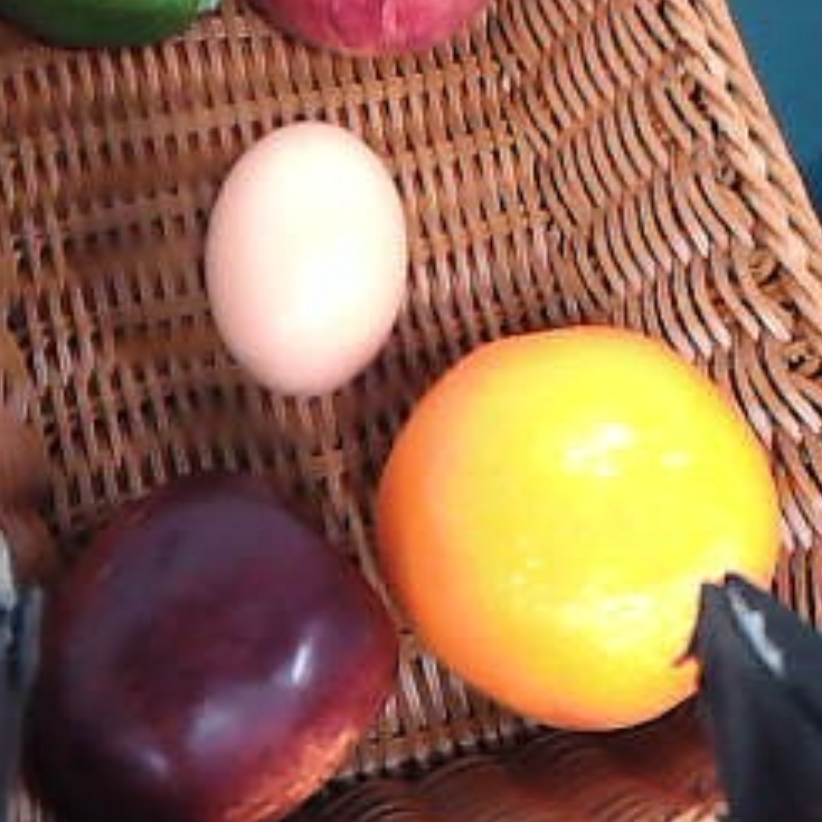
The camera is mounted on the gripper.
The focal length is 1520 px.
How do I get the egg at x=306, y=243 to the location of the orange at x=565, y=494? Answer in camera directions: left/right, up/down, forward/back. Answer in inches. 1.9 inches to the right / 1.8 inches down / 1.4 inches back
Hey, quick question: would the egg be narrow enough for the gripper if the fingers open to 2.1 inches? Yes
